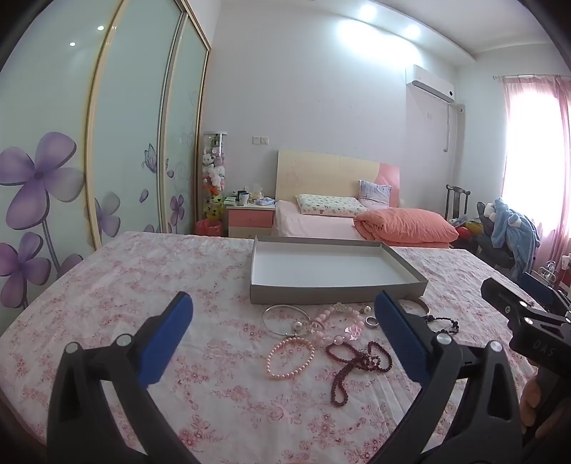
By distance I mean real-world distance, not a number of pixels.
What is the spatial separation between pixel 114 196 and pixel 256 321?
108.6 centimetres

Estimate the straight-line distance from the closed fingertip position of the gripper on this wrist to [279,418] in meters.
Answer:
0.139

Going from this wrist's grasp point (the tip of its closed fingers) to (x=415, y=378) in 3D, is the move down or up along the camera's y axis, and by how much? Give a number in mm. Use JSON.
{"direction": "down", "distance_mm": 19}

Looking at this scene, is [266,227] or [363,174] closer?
[266,227]

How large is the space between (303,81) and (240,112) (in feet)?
2.555

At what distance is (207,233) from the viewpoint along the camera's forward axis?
1.989 m

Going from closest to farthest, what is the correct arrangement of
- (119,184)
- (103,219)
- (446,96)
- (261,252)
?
(261,252) → (103,219) → (119,184) → (446,96)

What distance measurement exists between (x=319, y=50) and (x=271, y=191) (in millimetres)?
1819

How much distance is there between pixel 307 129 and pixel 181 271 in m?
2.217

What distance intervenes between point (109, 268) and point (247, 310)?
311mm

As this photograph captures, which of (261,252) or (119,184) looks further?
(119,184)

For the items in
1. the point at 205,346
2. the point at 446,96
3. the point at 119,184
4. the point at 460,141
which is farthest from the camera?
the point at 460,141

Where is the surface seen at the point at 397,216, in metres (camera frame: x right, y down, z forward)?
(0.762, -0.110, 1.347)

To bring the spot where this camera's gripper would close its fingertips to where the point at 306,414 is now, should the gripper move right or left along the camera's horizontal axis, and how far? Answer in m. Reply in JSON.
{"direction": "right", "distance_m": 0.021}

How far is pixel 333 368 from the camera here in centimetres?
21.4

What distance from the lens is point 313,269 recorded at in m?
0.439

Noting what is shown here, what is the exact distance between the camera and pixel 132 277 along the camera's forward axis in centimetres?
33.2

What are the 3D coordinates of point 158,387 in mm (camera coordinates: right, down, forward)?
(-131, 160, 157)

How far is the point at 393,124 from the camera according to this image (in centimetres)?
222.3

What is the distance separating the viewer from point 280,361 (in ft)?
0.732

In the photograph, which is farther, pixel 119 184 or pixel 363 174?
pixel 363 174

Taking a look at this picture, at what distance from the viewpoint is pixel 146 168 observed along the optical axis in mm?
1188

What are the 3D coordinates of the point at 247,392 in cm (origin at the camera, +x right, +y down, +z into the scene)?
(-3.8, 16.2, 17.7)

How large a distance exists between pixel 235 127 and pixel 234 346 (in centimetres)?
231.6

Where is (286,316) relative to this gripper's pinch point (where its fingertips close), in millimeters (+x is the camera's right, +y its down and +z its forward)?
(3, 85, 172)

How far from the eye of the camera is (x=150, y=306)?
0.276 m

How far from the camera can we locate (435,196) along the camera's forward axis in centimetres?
258.0
